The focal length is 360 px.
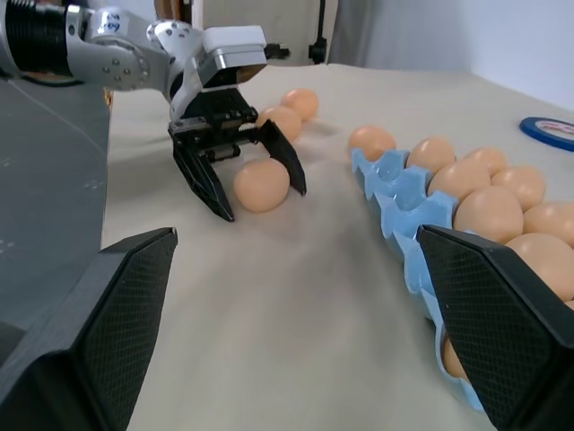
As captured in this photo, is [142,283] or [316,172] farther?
[316,172]

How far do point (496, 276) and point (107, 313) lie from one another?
0.240ft

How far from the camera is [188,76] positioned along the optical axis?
27.6 centimetres

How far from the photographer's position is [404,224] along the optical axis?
0.253 meters

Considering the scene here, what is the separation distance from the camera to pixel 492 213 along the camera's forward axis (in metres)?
0.232

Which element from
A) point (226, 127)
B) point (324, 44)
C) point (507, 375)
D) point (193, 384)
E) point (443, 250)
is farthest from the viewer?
point (324, 44)

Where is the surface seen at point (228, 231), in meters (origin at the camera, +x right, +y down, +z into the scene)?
(-0.041, 0.012, 0.269)

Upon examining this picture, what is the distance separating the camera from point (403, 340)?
199 mm

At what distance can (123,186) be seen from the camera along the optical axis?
304mm

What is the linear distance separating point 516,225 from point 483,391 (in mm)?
196

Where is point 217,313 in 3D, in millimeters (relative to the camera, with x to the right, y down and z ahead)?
(-37, 57, 205)

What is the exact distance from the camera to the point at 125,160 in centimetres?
34.1

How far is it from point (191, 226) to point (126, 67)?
143 millimetres

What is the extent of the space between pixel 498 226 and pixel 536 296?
192 mm

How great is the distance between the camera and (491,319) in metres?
0.070

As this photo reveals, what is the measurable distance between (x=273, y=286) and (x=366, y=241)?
0.296 ft

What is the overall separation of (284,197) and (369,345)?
0.139 m

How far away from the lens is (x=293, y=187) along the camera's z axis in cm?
31.7

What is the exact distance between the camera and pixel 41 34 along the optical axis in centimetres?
26.6

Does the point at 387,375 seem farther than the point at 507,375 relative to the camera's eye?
Yes

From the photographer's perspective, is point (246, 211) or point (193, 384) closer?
point (193, 384)

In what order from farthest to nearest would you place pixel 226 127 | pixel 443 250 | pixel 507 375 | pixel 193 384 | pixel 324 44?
pixel 324 44, pixel 226 127, pixel 193 384, pixel 443 250, pixel 507 375

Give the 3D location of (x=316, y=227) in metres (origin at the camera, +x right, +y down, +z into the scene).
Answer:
(0.027, 0.010, 0.282)
